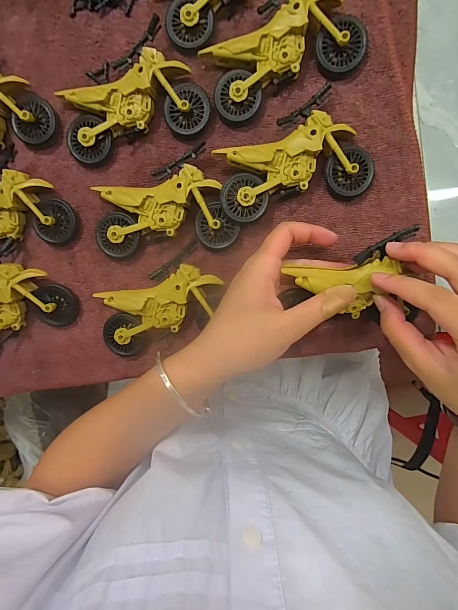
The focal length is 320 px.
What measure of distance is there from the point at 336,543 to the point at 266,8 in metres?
0.358

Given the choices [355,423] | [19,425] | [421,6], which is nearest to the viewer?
[421,6]

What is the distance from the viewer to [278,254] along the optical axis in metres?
0.216

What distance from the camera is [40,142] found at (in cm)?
26.0

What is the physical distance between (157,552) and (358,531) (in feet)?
0.378

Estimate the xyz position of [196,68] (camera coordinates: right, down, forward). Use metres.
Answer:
(-0.026, -0.189, 0.251)

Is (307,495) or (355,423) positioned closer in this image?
(307,495)

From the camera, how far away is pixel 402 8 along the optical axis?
0.778 ft

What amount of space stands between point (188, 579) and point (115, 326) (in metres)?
0.180

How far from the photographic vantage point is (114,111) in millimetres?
246

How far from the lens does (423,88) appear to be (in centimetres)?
24.6

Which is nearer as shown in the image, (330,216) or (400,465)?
(330,216)

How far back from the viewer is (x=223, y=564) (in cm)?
16.9

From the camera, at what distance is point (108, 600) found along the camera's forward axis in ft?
0.501

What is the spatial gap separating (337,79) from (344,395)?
31.0cm

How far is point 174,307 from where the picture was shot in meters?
0.261

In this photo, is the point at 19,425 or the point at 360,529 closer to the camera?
the point at 360,529

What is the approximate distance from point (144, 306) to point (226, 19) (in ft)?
0.772

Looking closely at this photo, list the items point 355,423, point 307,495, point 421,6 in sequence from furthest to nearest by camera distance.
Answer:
point 355,423
point 421,6
point 307,495

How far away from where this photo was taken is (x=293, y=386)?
351 mm

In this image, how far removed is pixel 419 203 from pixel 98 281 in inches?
10.79

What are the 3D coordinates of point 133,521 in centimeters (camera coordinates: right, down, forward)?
(-5.7, 12.8, 18.7)

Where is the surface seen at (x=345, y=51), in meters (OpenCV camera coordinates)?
(0.087, -0.189, 0.235)
